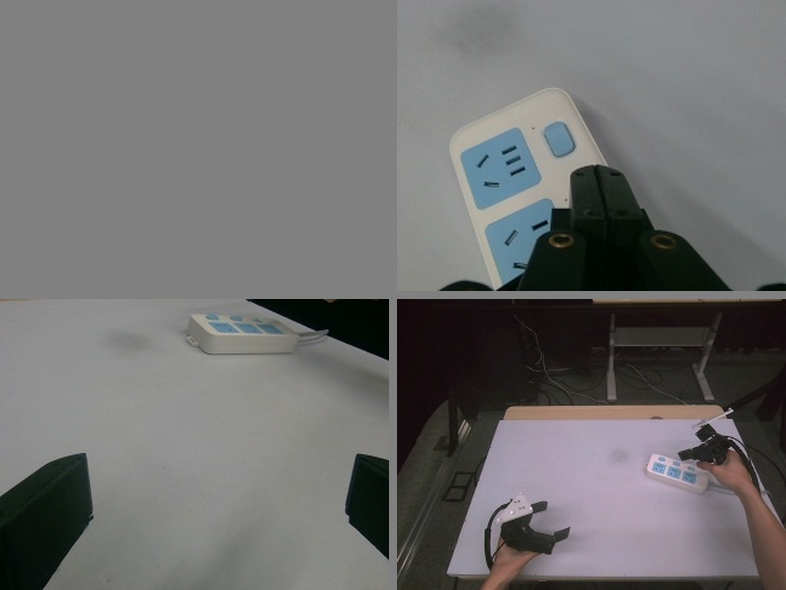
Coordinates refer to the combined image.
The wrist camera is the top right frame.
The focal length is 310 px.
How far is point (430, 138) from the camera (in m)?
0.199
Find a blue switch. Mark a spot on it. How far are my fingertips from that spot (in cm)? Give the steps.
Where the fingertips would meet: pixel (587, 185), depth ≈ 11.2 cm
Blue switch: pixel (559, 136), depth ≈ 15.3 cm
Ahead = object depth − fingertip depth = 15.3 − 11.2 = 4.1 cm
Right of the fingertips ≈ -1.0 cm
Down from the fingertips ≈ -2.2 cm
Straight-line distance = √(ahead² + right² + down²) = √(4.1² + (-1.0)² + (-2.2)²) = 4.8 cm
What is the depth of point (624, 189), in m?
0.087
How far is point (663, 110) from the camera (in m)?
0.182
